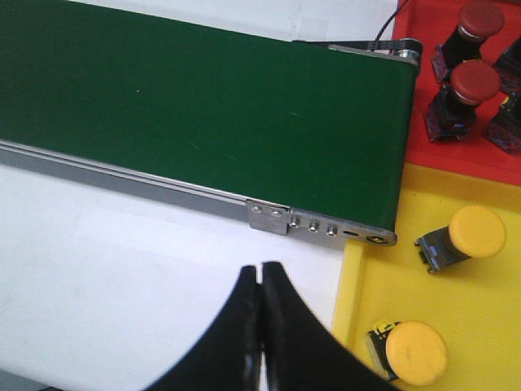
Suppose someone pokes the red button seen at column 482, row 18 so it slides left in the picture; does it go toward the centre or away from the centre of the frame? Toward the centre
A crop window starts centred on the image; to move it farther from the red button seen at column 482, row 18, should it slide right or left? Left
Which vertical edge of the picture, left or right, is nearest to the red tray seen at column 427, row 20? Right
